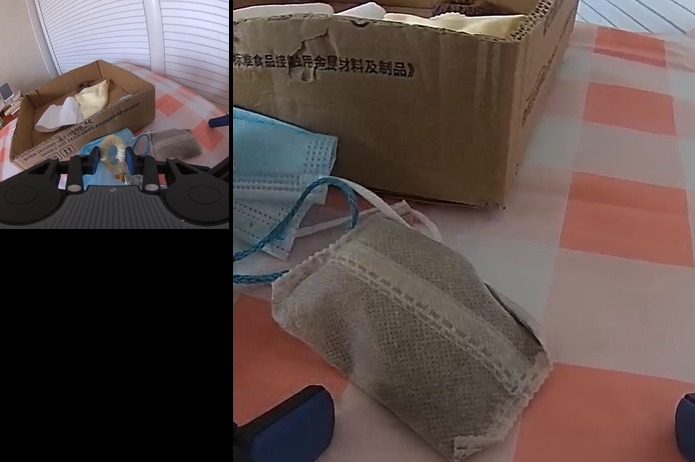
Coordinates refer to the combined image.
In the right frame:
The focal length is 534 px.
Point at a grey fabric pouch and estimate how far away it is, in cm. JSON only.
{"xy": [418, 339], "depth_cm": 15.1}
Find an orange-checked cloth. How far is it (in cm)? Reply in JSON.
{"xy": [639, 225], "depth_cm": 22.4}
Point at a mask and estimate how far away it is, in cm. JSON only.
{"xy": [276, 161], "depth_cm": 18.5}
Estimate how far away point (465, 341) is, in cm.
15.3
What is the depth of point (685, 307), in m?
0.190
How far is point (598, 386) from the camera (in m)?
0.163
